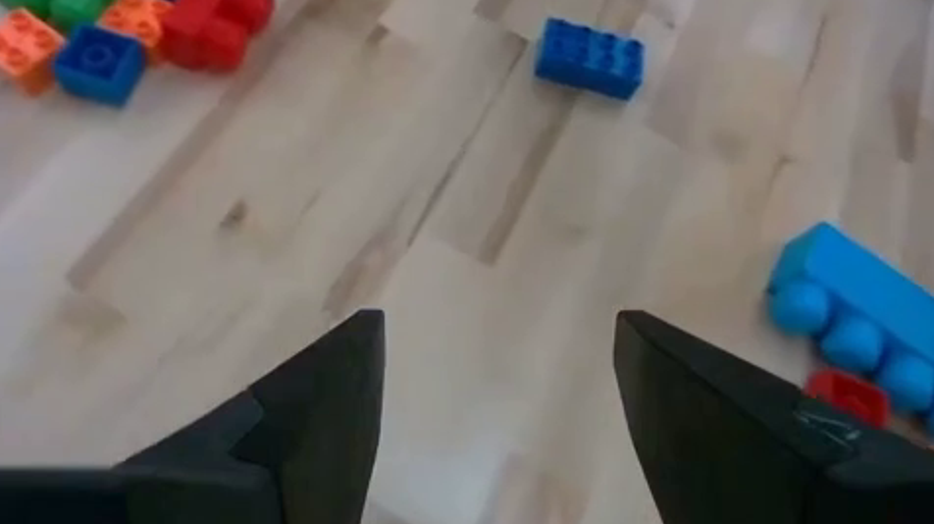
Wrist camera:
### i'm wondering: would 0.1 m forward leave the fingertips short of the small blue block at <101, 59>?
Yes.

### which direction should the gripper slide sideways so it gets closer to the orange block at <18, 48>?
Left.

### Does a leftward translation of the gripper move it away from the small blue block at <101, 59>?
No.

### To widen the gap from the orange block at <18, 48>, which vertical direction should the gripper move in the picture?
Down.

### i'm wondering: would 0.16 m forward leave the fingertips short of the orange block at <18, 48>?
Yes.

